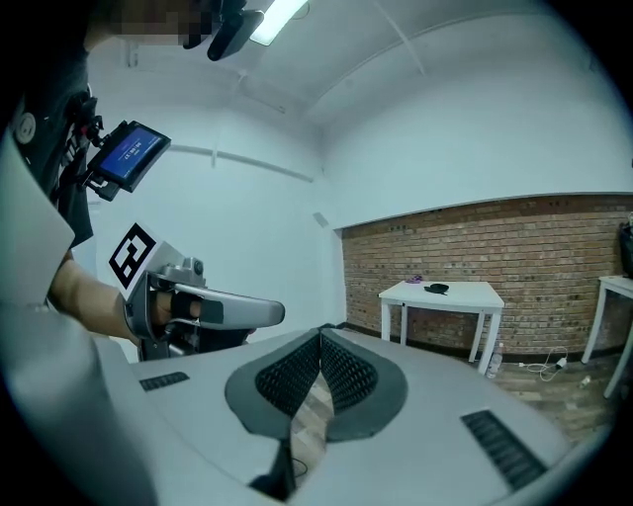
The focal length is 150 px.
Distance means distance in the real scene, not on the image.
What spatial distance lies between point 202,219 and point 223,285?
62.3cm

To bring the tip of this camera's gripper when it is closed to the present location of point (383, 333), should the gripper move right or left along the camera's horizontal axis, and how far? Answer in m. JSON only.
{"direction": "right", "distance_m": 0.508}

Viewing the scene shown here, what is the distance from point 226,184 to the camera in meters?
1.245

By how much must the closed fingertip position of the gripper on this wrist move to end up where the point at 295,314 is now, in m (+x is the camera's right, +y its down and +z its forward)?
(-0.306, 0.662, 1.625)

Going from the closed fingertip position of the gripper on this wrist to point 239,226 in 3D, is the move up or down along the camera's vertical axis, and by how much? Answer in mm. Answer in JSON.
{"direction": "up", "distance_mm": 344}

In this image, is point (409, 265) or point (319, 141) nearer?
point (409, 265)

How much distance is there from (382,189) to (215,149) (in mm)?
1807

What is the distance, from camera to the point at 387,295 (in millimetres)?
1060

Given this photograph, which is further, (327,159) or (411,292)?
(327,159)

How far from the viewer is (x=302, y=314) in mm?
1803

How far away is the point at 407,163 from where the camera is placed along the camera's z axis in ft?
4.045

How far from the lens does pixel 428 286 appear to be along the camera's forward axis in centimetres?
112.8

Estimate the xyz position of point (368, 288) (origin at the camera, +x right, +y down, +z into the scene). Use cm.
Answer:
(60.4, 40.6, 182.3)

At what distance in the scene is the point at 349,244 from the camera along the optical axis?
2.033m

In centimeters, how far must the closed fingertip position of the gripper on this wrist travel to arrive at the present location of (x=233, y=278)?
144.9

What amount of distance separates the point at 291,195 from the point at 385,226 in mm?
1197

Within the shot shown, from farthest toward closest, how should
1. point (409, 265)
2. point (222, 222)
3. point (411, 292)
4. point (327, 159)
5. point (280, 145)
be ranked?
point (327, 159), point (280, 145), point (409, 265), point (222, 222), point (411, 292)

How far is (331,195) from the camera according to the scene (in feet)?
6.618

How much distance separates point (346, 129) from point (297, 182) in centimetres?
108.0

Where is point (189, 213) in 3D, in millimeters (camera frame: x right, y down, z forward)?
(-1153, -371, 1031)

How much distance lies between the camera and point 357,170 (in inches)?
66.36

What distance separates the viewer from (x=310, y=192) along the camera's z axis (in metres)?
1.956

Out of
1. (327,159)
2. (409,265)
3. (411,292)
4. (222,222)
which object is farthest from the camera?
(327,159)

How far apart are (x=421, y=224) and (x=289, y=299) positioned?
166.5 cm

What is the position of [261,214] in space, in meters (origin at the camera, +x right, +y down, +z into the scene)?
(-0.637, -0.444, 1.507)

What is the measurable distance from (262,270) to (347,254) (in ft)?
3.770

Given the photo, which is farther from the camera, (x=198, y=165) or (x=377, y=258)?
(x=377, y=258)
